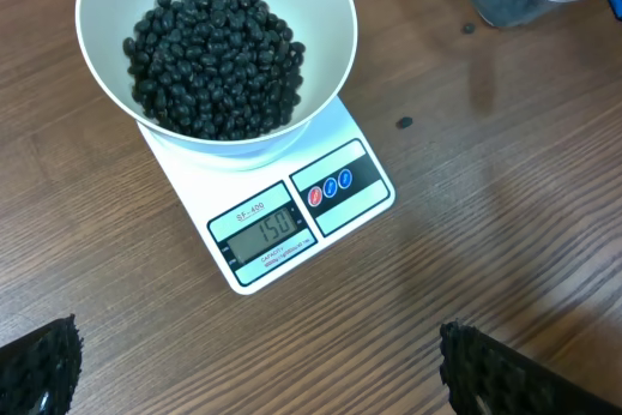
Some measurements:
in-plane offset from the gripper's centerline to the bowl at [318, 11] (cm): right: 3.5, up: 7.4
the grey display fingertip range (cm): 20.0
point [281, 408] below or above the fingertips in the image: below
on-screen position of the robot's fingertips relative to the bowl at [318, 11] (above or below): below
